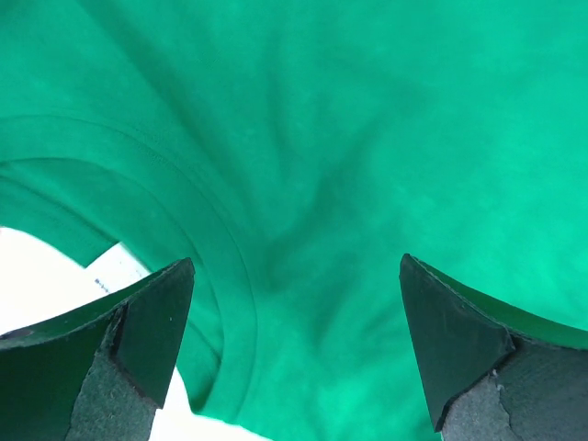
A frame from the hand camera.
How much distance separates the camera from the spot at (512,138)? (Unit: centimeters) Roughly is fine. approx. 15cm
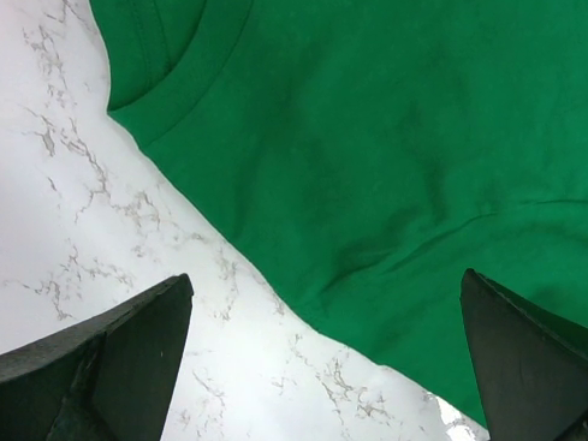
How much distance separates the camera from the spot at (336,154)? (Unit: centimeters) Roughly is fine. approx. 23cm
